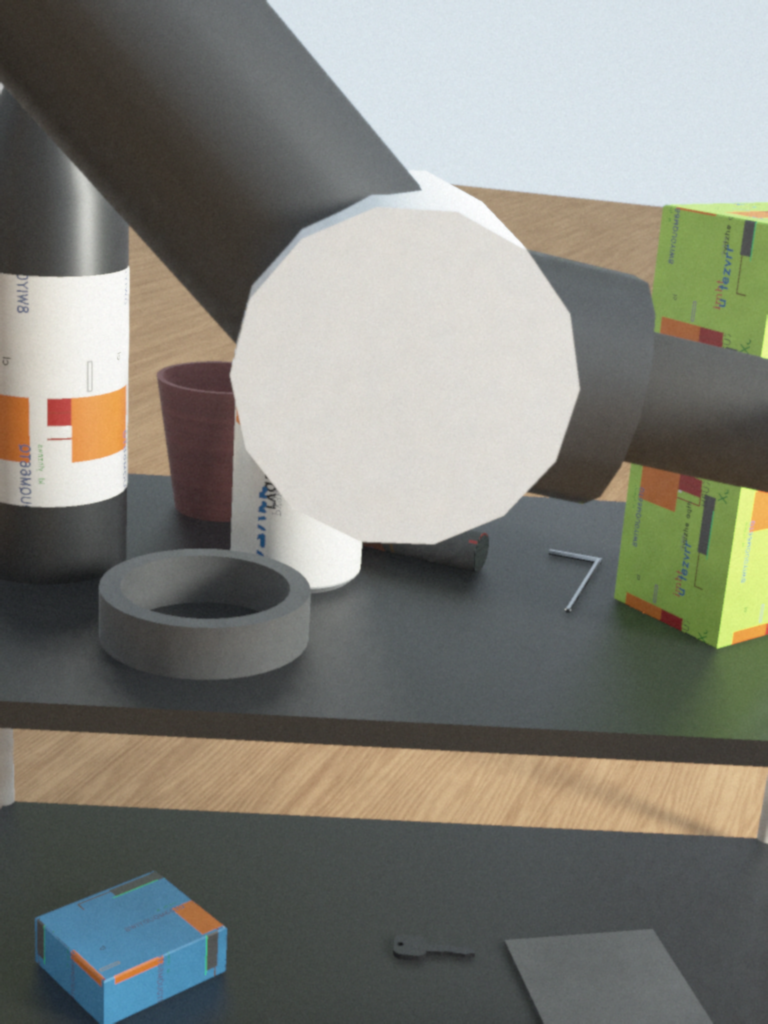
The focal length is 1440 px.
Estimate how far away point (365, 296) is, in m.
0.39
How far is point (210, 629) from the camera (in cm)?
60.5
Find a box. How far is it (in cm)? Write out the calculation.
Pixel: (130, 947)
Endpoints: (55, 979), (204, 910)
Size in pixels = sqrt((204 - 55)**2 + (979 - 910)**2) = 164 px
Actual size ~ 8.6 cm
Depth = focal length * actual size / size in pixels = 1440 * 8.6 / 164 = 75.5 cm
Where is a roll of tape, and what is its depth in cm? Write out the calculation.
Pixel: (204, 638)
Endpoints: (99, 614), (309, 614)
Size in pixels = 309 - 99 = 210 px
Actual size ~ 9.2 cm
Depth = focal length * actual size / size in pixels = 1440 * 9.2 / 210 = 63.1 cm
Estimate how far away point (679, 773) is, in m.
1.07
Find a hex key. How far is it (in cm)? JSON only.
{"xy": [586, 578], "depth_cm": 74.8}
